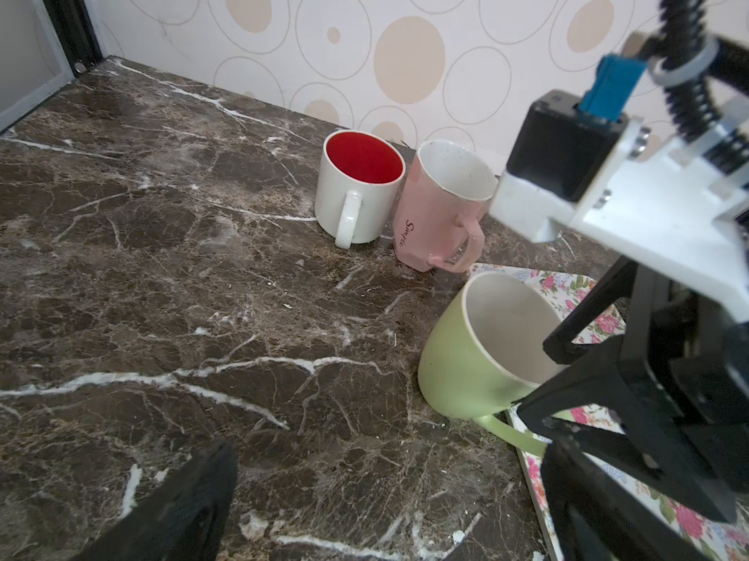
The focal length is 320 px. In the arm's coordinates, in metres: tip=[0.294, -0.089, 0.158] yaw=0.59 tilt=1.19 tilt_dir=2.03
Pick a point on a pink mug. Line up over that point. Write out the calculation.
Pink mug: at (437, 208)
Going straight down, the gripper lands at: (315, 514)
Gap right in the picture: about 0.062 m
Gap up in the picture: about 0.197 m
Picture right, in the arm's axes = (cos(yaw), sin(yaw)) = (cos(0.59), sin(0.59)) = (0.831, 0.556)
Picture up, in the arm's axes = (-sin(yaw), cos(yaw)) = (-0.556, 0.831)
Move = gap right * picture right + gap up * picture up = 0.062 * (0.831, 0.556) + 0.197 * (-0.556, 0.831) = (-0.058, 0.198) m
New position = tip + move = (0.294, -0.089) + (-0.058, 0.198) = (0.236, 0.109) m
Length of the move = sqrt((-0.058)^2 + 0.198^2) = 0.206 m
Lined up before the move (within 0.02 m)? 0.206 >= 0.02, so no
